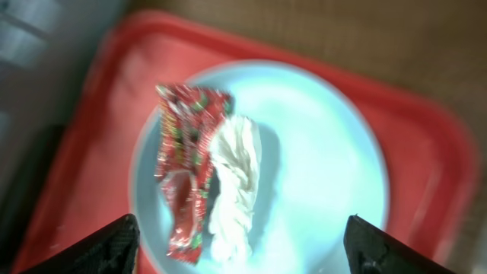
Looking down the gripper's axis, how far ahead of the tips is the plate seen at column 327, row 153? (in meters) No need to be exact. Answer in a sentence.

The forward distance from the fingertips along the tool axis to the plate seen at column 327, row 153 is 0.10m.

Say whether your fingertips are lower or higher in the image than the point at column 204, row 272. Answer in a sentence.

In the image, the fingertips appear higher than the point at column 204, row 272.

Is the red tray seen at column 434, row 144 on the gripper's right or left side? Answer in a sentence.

For alignment with the red tray seen at column 434, row 144, the direction of travel is right.

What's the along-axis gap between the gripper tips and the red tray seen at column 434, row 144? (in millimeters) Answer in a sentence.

The fingertips would draw even with the red tray seen at column 434, row 144 after a forward move of 90mm.

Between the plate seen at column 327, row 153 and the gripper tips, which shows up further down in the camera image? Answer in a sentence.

The gripper tips are further down in the camera image.

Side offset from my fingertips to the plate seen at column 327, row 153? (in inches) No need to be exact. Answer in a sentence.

The horizontal offset in the image from the tool tip to the plate seen at column 327, row 153 is 3in to the right.

